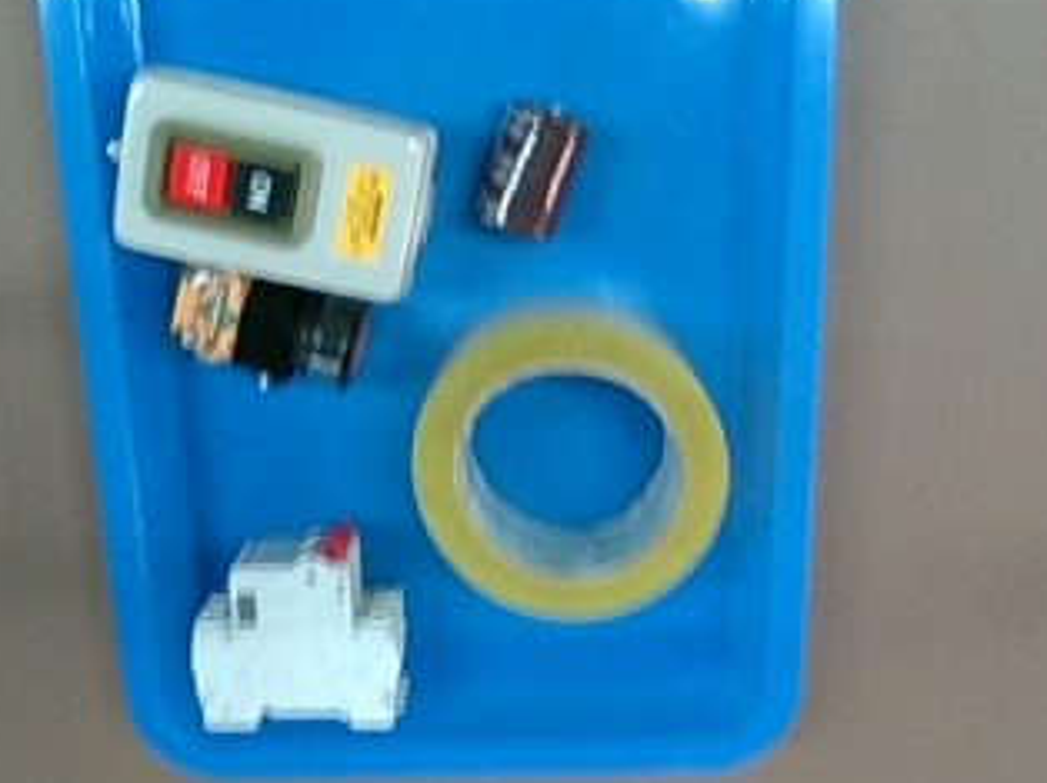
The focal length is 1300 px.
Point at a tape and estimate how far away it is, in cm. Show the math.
Pixel: (541, 568)
Edges: (571, 304), (571, 618)
Size in pixels = 618 - 304 = 314 px
Physical size ≈ 11.6 cm
Depth = focal length * physical size / size in pixels = 1300 * 11.6 / 314 = 48.0 cm
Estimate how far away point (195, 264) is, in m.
0.45
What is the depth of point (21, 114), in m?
0.46
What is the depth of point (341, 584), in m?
0.48
